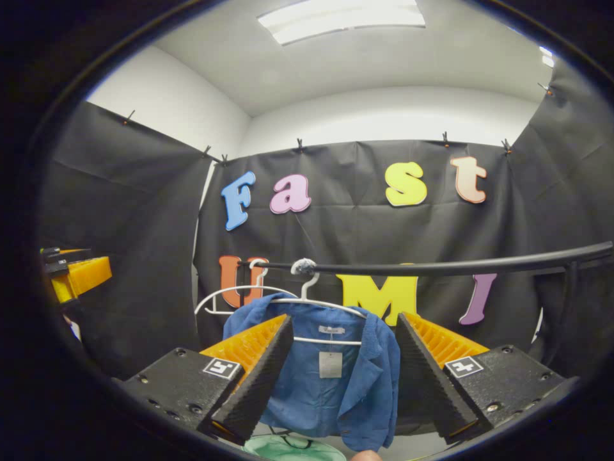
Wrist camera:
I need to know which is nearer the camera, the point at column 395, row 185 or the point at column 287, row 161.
The point at column 395, row 185 is nearer.
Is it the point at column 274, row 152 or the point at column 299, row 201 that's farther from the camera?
The point at column 274, row 152 lies farther out.
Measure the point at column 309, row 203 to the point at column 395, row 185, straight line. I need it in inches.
I'd say 16.1 inches.
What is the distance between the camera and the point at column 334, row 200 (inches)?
Around 36.2 inches.
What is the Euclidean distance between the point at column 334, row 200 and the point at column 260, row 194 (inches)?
It comes to 15.1 inches.
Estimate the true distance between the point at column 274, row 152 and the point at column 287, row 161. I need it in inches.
They're about 5.3 inches apart.
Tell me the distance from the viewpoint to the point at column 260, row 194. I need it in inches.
About 40.3 inches.
